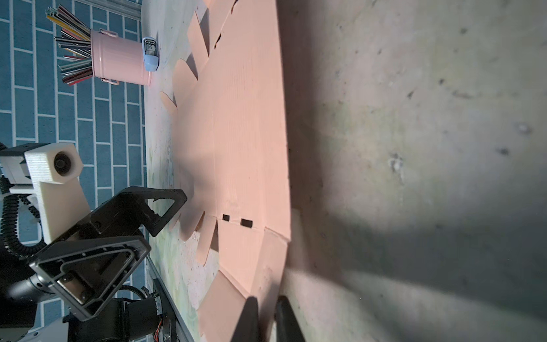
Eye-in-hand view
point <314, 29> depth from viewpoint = 4 in
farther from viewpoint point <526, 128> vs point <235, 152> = point <235, 152>
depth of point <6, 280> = 8 in
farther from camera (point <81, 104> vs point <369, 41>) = point <81, 104>
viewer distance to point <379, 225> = 3 in
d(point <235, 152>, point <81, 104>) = 29 in
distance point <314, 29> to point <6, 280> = 14 in
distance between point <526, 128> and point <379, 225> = 2 in
